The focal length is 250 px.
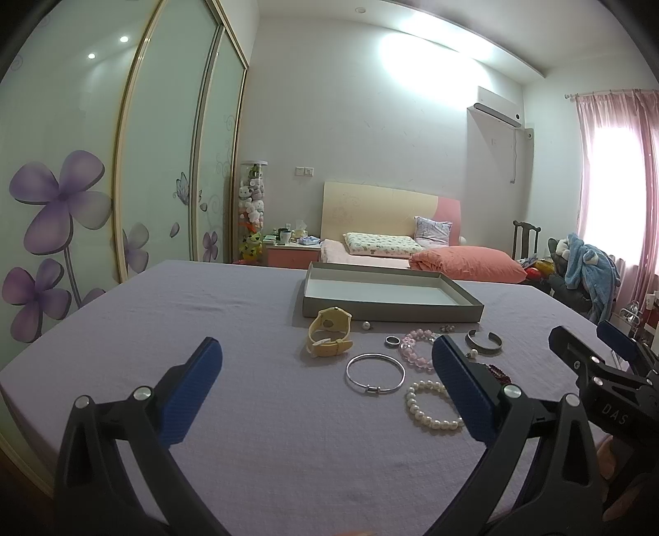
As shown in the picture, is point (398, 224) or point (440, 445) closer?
point (440, 445)

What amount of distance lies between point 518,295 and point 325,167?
2.060 meters

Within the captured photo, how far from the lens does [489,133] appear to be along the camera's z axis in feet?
7.256

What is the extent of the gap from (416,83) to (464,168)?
1.065m

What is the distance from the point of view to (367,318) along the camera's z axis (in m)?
0.389

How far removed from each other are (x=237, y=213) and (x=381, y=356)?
222.9 cm

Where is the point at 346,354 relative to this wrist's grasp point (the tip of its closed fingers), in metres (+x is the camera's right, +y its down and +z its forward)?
(0.022, 0.071, 0.173)

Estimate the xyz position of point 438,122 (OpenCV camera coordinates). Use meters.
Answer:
(1.164, -1.550, 2.165)

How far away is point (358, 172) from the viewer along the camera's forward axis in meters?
2.282

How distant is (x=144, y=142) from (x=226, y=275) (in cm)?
88.0

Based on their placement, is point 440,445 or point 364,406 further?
point 364,406

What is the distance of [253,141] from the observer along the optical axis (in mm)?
2120

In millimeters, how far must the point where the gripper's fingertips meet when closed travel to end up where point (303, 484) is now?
122

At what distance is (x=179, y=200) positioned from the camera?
1.276 m

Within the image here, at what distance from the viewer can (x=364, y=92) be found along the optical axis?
205.1 centimetres

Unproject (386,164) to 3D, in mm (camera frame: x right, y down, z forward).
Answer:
(559, -1014, 2275)

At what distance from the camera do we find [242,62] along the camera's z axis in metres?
1.684

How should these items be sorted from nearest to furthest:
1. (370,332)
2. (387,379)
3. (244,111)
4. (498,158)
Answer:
(387,379)
(370,332)
(244,111)
(498,158)

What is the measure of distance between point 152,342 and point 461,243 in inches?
109.05

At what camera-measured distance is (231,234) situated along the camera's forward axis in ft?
7.505

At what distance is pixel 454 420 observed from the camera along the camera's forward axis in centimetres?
19.1

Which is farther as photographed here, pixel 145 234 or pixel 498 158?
pixel 498 158

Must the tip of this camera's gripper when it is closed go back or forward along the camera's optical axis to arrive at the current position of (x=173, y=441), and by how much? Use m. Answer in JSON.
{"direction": "back", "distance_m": 0.076}

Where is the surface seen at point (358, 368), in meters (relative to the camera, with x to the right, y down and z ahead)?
(0.035, 0.115, 0.276)

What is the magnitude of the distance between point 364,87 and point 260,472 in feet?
9.038

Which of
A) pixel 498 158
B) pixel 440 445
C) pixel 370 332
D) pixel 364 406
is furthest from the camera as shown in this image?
pixel 498 158

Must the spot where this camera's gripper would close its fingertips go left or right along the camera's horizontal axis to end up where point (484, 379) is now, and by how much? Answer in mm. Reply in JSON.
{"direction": "right", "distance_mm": 53}
